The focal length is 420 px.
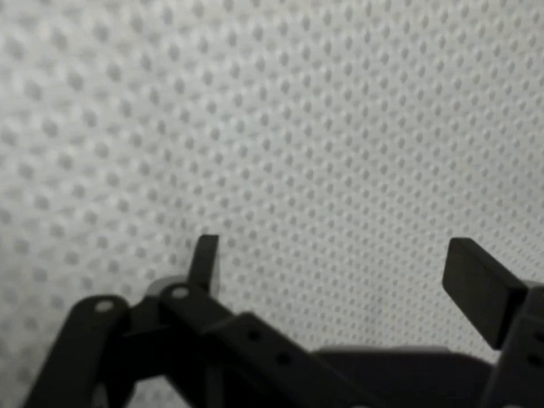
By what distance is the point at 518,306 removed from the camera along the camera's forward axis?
0.403 ft

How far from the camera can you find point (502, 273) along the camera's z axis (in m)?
0.13

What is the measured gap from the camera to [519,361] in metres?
0.09

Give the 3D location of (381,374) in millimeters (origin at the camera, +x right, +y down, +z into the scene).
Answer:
(23, 36, 88)

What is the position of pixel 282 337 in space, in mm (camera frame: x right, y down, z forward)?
(2, 29, 89)

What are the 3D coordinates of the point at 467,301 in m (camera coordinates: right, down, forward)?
(0.067, 0.034, 0.147)

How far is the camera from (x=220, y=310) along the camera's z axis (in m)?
0.10

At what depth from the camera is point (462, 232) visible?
311 millimetres

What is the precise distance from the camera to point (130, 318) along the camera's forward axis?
0.11 meters

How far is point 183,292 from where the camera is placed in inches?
4.39

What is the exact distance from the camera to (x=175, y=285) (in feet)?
0.37

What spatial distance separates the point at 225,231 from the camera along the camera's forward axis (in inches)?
9.38
